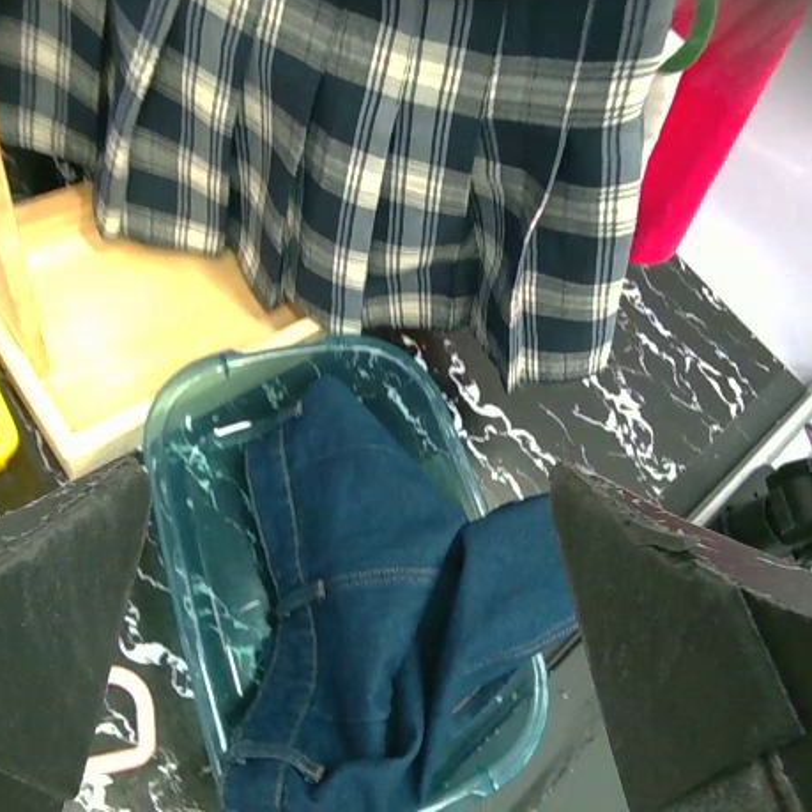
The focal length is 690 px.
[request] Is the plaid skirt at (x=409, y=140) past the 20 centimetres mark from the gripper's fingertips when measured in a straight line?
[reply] Yes.
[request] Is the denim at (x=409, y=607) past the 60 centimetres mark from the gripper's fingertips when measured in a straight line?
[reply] No.
